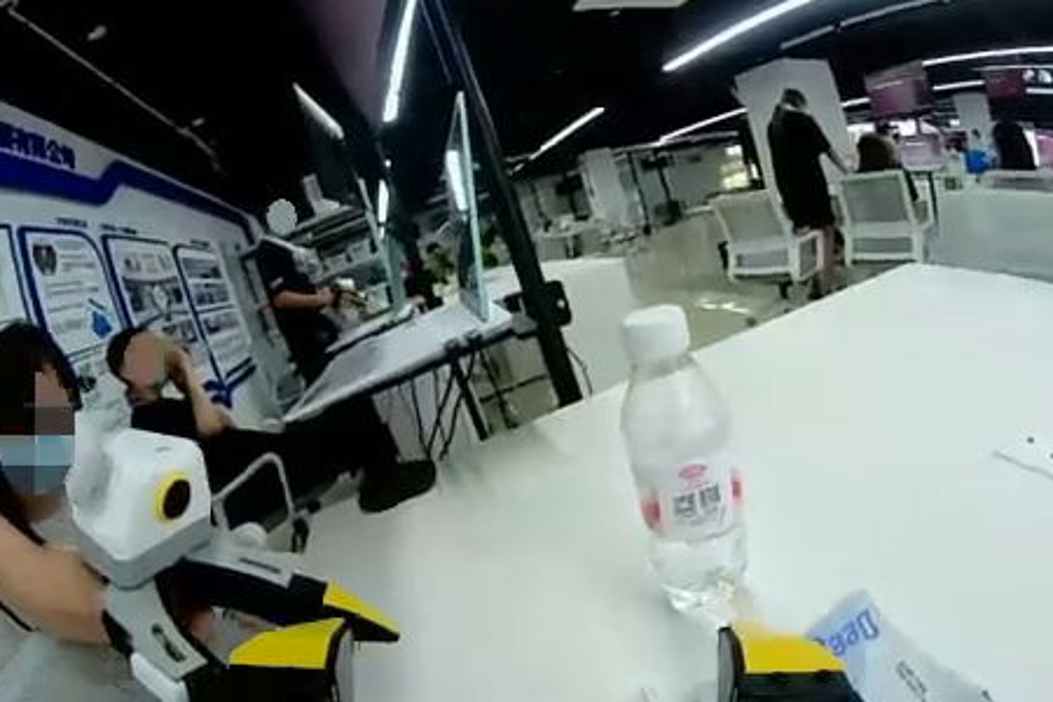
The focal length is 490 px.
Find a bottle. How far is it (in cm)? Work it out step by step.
Position in the image: (675, 420)
Endpoints: (635, 477), (733, 455)
Span in the image = sqrt((733 - 635)**2 + (477 - 455)**2) = 100 px
Actual span ~ 5.0 cm
Depth = focal length * actual span / span in the image = 490 * 5.0 / 100 = 24.5 cm
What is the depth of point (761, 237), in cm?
271.4
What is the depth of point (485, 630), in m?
0.31
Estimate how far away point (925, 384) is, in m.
0.39
